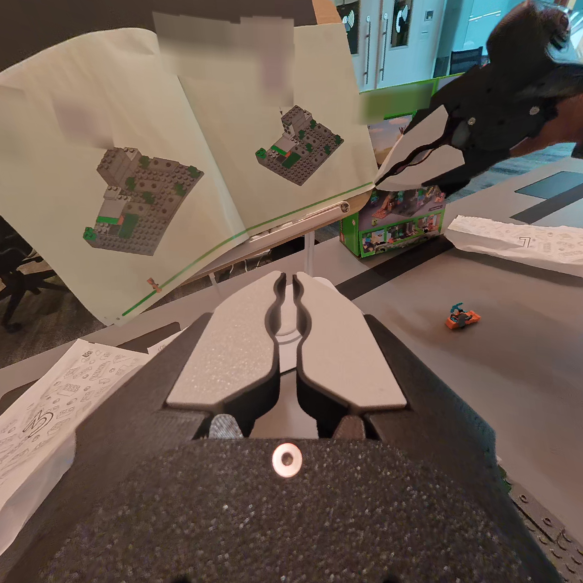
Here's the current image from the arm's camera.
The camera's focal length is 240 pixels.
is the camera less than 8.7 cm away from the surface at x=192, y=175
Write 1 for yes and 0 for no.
0
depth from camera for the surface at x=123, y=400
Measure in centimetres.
It's 6.3 cm away.
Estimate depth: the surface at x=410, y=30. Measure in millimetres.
4286 mm.
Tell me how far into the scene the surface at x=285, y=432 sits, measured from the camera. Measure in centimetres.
27.1 cm, roughly.
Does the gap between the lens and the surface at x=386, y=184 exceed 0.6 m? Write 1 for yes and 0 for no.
0
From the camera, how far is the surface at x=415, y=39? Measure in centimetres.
439.4 cm.
